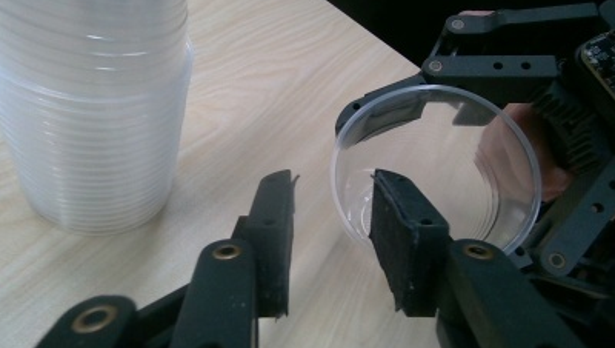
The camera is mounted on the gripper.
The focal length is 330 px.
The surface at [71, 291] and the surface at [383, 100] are 0.161 m apart.
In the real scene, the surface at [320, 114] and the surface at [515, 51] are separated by 0.182 m, point to point.
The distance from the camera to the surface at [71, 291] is 0.148 m.
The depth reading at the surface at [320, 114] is 0.307 m.
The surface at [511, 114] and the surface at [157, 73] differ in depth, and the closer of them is the surface at [157, 73].
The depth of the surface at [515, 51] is 0.142 m.
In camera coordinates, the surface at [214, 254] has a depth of 0.071 m.
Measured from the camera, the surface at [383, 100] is 0.131 m away.
